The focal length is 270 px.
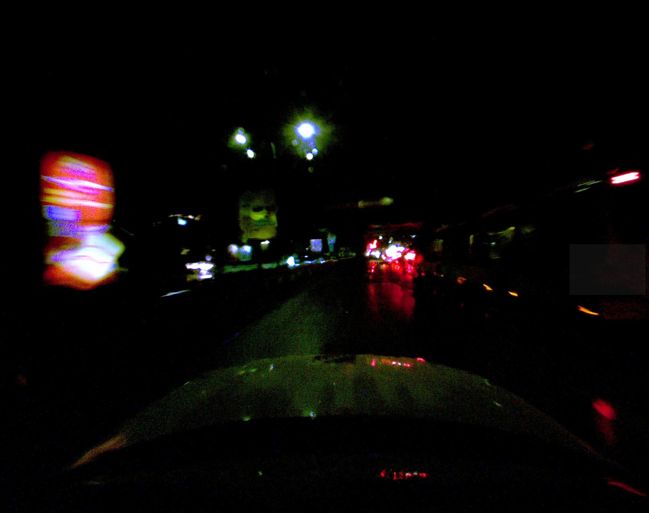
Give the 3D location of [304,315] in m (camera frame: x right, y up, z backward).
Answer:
(-0.49, -1.52, -6.92)

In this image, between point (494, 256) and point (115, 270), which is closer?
point (115, 270)

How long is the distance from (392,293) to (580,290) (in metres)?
5.88

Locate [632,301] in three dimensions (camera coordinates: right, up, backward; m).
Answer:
(5.05, -0.74, -4.20)

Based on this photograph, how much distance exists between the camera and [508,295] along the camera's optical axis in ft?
25.1

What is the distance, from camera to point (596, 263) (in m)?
4.65

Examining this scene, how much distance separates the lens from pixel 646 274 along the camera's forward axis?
415 cm

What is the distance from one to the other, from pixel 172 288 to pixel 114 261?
154 inches

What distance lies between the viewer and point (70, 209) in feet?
22.7

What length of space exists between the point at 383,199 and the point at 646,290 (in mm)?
26784

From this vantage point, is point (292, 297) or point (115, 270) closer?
point (115, 270)

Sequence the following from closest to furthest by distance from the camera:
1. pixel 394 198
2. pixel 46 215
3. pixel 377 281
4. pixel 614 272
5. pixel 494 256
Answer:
pixel 614 272 < pixel 46 215 < pixel 494 256 < pixel 377 281 < pixel 394 198

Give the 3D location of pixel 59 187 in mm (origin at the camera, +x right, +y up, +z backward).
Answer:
(-6661, 1733, -6881)

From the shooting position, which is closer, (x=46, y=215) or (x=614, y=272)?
(x=614, y=272)

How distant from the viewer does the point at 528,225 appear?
256 inches

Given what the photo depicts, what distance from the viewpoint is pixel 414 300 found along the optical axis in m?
9.11

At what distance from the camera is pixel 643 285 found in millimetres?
4151

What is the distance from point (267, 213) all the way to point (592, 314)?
14.2m

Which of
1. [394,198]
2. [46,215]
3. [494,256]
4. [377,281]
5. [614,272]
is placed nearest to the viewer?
[614,272]

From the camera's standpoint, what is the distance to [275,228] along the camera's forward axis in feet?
51.3

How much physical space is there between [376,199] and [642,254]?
88.4ft

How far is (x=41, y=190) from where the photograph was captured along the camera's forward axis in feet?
22.2

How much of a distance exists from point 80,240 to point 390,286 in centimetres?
1119
